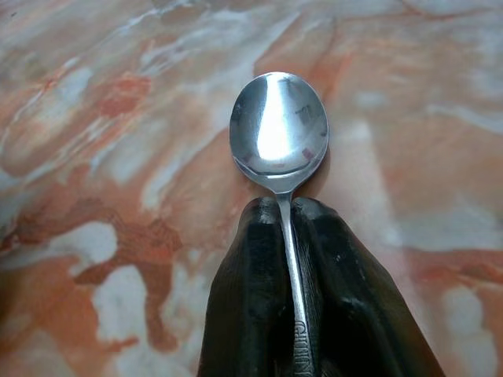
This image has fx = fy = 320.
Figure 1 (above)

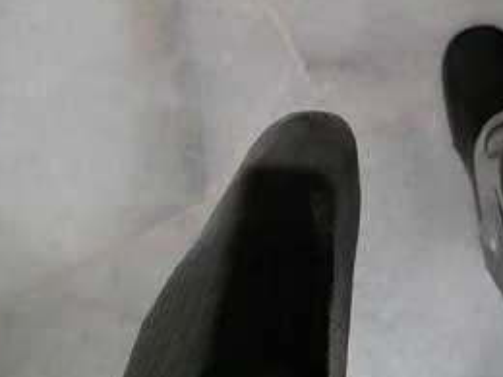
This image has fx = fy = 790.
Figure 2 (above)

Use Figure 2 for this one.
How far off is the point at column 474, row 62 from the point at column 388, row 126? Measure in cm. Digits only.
9.1
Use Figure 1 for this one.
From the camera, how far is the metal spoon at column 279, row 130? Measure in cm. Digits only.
12.9
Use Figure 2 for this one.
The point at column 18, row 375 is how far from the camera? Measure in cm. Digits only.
75.1
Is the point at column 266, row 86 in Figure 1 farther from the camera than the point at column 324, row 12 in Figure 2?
no
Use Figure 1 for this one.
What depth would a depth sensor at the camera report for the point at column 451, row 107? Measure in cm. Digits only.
13.1
